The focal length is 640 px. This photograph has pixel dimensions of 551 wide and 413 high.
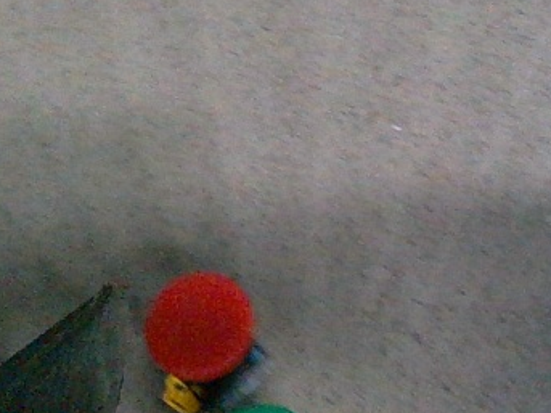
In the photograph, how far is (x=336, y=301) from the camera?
0.913 feet

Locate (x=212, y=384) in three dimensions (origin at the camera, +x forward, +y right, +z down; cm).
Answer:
(22.2, -2.1, 6.0)

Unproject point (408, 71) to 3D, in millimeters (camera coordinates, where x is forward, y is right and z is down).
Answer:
(350, 75, -75)

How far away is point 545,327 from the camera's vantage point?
10.60 inches

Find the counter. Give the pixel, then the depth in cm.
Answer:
(455,23), 36.9 cm

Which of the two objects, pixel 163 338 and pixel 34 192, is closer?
pixel 163 338

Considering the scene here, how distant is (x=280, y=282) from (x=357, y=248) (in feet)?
0.127

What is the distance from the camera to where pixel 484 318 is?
27.2 centimetres

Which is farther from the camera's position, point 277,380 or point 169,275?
point 169,275

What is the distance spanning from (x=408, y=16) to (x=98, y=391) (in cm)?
33.1

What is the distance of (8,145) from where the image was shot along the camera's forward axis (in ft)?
1.088

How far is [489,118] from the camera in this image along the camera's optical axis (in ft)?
1.088

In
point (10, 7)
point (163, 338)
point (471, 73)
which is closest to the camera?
point (163, 338)

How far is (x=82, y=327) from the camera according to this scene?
0.090 metres

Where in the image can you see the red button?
[201,327]

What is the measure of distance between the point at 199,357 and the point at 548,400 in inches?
5.67

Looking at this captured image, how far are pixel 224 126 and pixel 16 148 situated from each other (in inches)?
4.09

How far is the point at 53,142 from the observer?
332 mm

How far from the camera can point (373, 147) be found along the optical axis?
0.323 m
